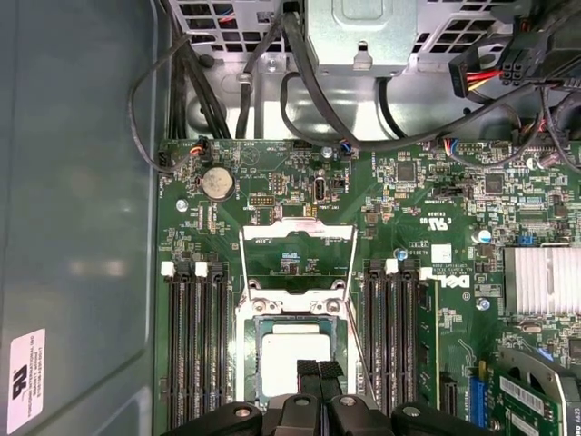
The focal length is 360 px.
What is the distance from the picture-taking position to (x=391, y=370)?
0.740 ft

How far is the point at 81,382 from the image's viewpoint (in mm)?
153

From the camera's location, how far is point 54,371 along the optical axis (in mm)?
135

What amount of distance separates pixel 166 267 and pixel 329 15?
0.524ft

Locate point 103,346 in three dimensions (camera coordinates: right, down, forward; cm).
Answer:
(-9.0, 6.0, 17.2)

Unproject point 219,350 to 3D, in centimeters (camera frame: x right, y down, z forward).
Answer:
(-4.5, 8.0, 22.6)

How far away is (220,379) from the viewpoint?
22.6 cm

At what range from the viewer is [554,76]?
192mm

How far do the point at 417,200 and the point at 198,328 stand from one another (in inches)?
6.44

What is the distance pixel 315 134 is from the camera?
0.25m

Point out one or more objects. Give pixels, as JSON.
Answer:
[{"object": "cpu cover", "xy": [296, 231]}]

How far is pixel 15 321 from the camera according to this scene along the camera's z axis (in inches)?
4.60

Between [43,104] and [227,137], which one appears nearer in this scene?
[43,104]

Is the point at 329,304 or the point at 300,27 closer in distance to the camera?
the point at 300,27

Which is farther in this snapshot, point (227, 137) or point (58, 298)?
point (227, 137)

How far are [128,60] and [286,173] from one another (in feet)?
0.36

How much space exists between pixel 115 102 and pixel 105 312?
0.349 ft

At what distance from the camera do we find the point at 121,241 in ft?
0.62
